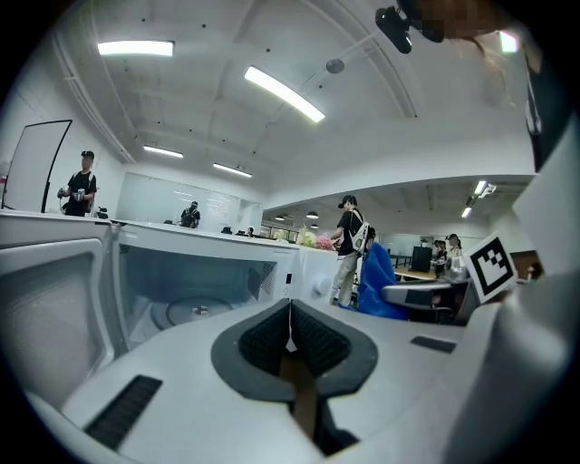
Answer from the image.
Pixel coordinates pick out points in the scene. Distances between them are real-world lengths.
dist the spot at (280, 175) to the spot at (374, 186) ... 351.2 centimeters
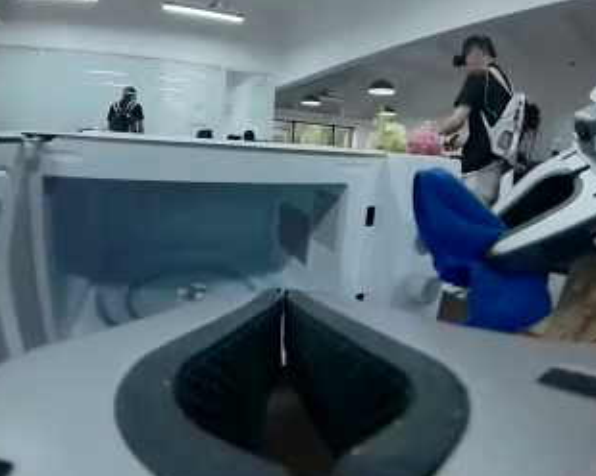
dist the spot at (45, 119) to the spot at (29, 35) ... 149.1 centimeters
